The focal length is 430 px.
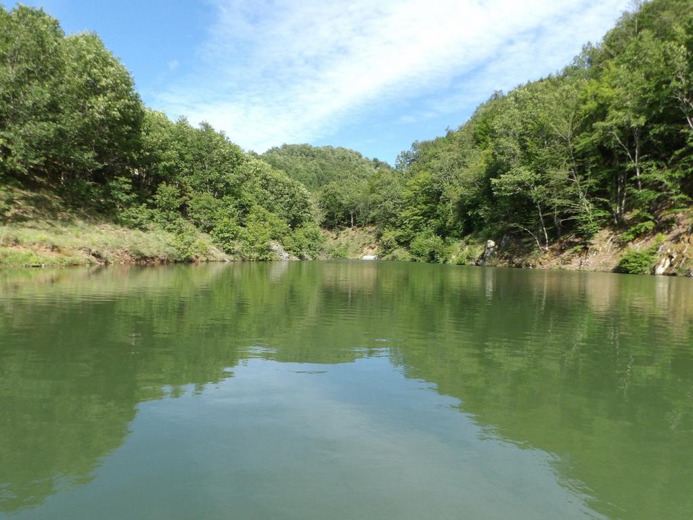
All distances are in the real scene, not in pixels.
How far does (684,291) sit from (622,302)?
6385 mm

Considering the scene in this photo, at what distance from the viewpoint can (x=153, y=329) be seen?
905 centimetres

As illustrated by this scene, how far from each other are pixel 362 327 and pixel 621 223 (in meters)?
38.7

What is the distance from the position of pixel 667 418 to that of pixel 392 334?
533cm

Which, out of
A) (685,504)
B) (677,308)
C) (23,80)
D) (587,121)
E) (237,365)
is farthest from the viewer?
(587,121)

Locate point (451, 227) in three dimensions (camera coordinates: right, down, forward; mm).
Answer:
(16828, -5249, 69250)

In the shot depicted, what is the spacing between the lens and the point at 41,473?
3445mm

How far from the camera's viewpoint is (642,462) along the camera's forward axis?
152 inches

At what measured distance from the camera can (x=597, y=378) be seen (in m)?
6.43

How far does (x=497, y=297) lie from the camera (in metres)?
16.6

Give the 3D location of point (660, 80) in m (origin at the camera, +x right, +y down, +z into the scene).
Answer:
(26.11, -14.92, 35.97)

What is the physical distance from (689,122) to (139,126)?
49.2 m

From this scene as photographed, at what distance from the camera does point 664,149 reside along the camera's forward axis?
3944cm

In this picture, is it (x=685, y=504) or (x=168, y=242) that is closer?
(x=685, y=504)

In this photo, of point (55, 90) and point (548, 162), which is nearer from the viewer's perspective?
point (55, 90)

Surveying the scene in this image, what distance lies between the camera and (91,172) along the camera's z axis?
42938 millimetres

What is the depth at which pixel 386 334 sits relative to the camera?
9547 millimetres

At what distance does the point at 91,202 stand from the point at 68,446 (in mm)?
39895

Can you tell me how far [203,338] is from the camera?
848 cm

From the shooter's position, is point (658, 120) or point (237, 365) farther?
point (658, 120)

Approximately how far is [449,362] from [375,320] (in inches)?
164

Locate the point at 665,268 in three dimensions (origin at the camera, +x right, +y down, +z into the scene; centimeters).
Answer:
(2308, 61, 3133)

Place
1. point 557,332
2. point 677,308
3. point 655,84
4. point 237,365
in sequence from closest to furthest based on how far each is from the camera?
point 237,365, point 557,332, point 677,308, point 655,84
